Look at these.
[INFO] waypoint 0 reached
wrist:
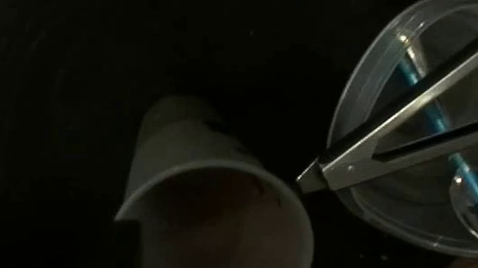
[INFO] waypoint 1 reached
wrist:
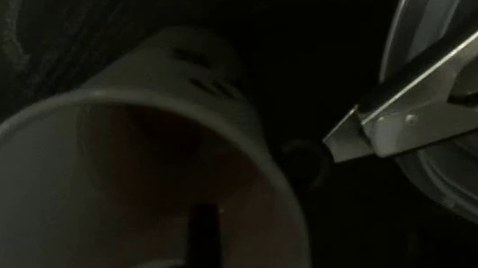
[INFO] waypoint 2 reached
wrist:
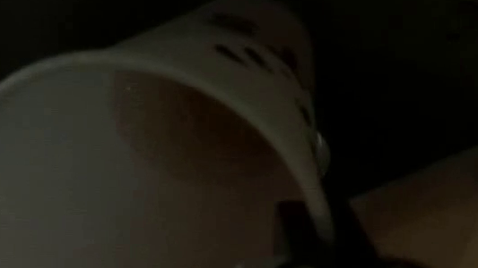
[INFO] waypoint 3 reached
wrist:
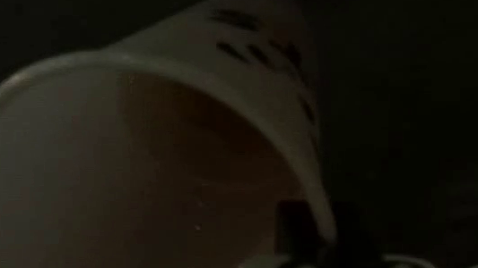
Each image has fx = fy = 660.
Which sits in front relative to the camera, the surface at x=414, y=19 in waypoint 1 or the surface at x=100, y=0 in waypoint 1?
the surface at x=414, y=19 in waypoint 1

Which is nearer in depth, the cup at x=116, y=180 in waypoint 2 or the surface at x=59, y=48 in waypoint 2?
the cup at x=116, y=180 in waypoint 2

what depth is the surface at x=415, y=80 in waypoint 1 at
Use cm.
approx. 22.1 centimeters

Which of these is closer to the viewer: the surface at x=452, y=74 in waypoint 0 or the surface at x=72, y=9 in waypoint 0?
the surface at x=452, y=74 in waypoint 0

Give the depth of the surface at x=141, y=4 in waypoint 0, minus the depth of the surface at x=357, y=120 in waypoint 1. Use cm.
19.5 centimeters

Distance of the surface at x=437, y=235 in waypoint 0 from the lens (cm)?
approx. 43.8 centimeters

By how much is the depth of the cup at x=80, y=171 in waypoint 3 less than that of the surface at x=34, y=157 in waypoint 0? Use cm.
24.0 centimeters

